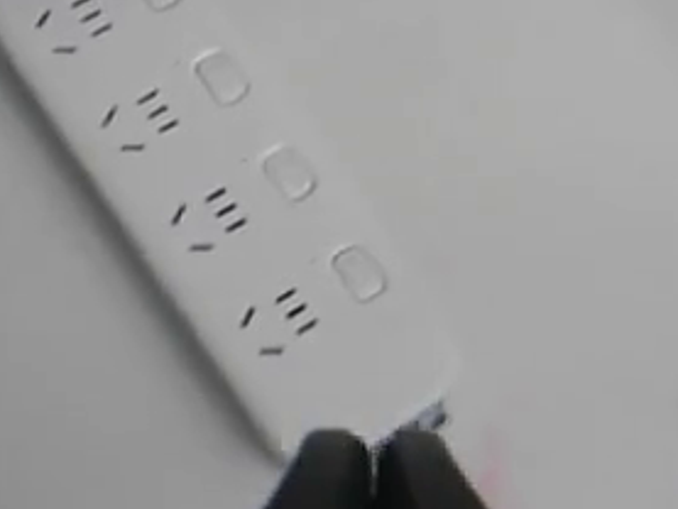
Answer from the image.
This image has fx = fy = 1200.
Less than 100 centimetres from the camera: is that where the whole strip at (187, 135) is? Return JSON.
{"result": true}

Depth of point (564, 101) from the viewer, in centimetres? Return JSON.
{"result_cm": 46.2}

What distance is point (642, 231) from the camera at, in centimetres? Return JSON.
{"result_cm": 45.1}

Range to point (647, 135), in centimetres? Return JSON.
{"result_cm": 46.2}

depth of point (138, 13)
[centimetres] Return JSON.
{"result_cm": 42.2}

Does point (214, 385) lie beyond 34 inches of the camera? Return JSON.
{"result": false}

